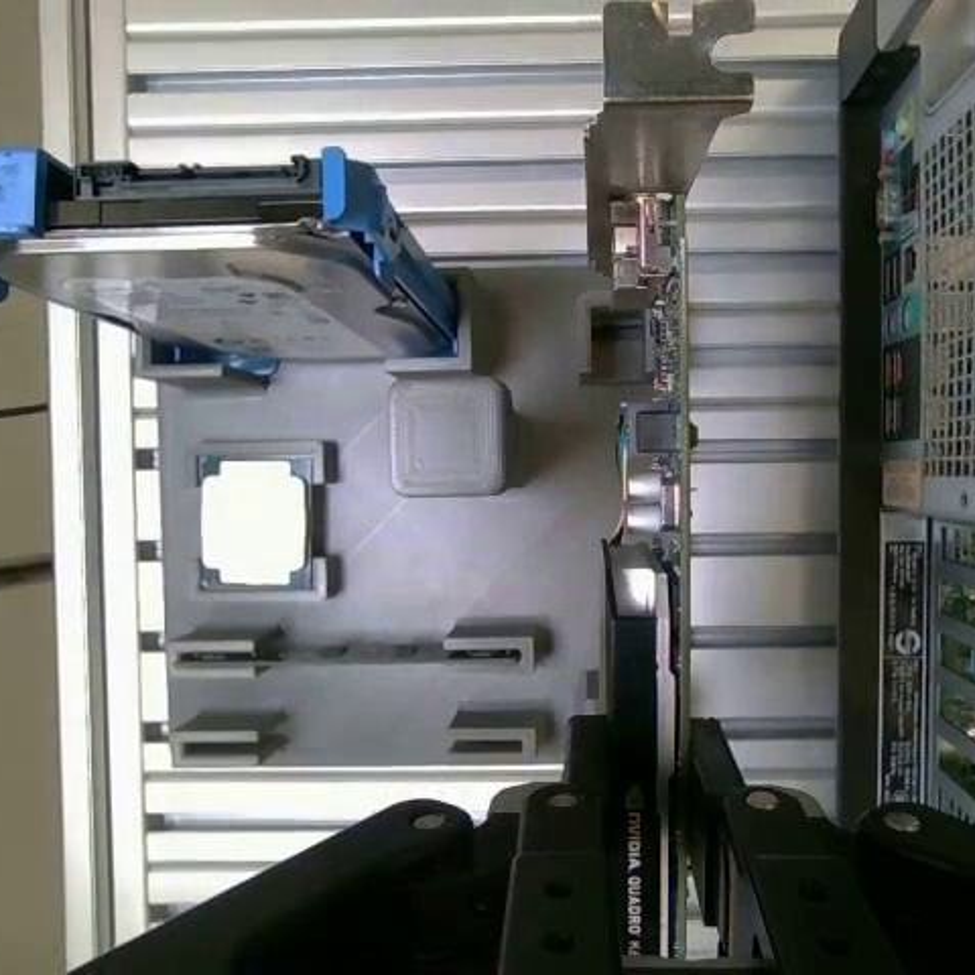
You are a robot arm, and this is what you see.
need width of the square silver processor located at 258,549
I'd estimate 4.6 cm.
